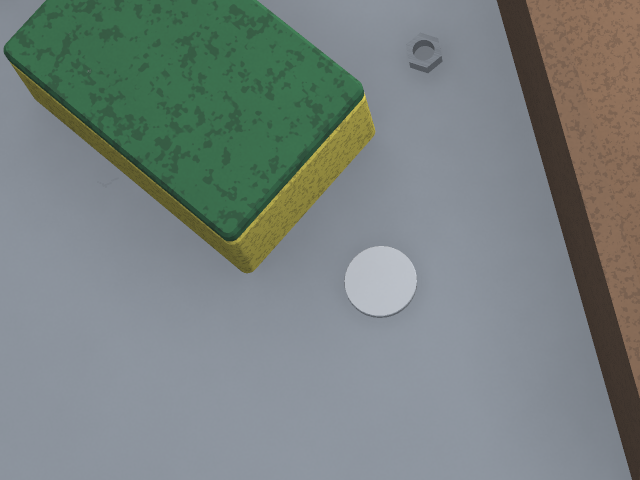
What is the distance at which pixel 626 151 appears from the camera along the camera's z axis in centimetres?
69.4

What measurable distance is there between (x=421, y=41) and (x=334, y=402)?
109 millimetres

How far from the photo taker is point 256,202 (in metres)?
0.664

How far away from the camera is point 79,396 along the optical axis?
695 mm

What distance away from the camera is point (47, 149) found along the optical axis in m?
0.718

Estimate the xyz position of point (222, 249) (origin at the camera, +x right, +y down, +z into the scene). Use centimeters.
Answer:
(-2.8, 0.3, 68.8)

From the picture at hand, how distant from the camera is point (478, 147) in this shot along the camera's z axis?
0.702 m

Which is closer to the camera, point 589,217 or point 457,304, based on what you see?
point 589,217

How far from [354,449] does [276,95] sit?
10.1 centimetres

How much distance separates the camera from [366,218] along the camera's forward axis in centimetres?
70.0

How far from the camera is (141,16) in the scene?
68.3 centimetres

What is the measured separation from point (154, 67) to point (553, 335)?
0.442 feet

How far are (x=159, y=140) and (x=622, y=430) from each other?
149 mm

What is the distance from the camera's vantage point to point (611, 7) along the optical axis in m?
0.706

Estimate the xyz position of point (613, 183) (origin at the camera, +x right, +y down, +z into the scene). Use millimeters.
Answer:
(83, -16, 691)

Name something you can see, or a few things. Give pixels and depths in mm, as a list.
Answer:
- nut [419, 43]: 710 mm
